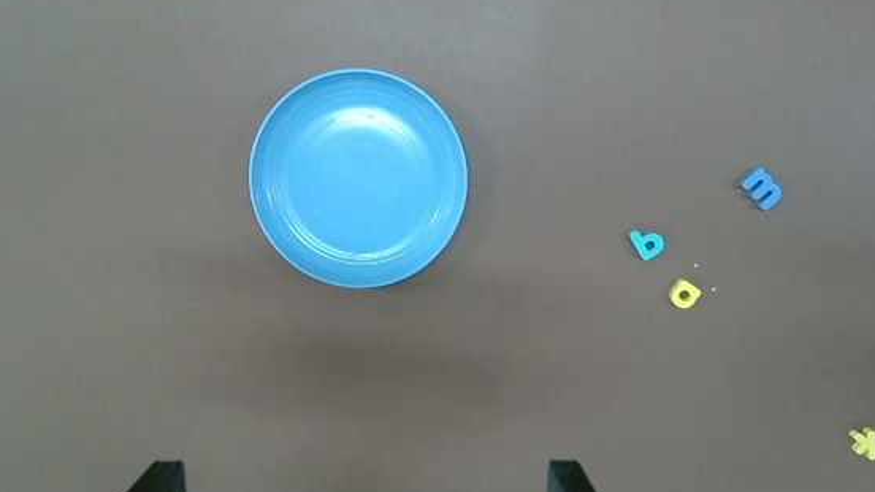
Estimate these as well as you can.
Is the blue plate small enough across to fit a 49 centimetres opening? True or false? true
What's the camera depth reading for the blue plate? approx. 57.1 centimetres
